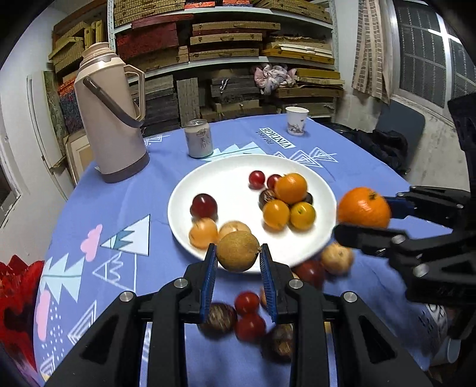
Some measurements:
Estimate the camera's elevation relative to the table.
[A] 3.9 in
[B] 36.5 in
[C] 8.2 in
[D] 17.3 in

C

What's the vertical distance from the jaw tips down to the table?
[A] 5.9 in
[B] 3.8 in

B

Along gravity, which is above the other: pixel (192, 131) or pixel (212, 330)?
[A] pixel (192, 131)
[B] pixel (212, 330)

A

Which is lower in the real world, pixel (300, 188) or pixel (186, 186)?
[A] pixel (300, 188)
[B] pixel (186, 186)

B

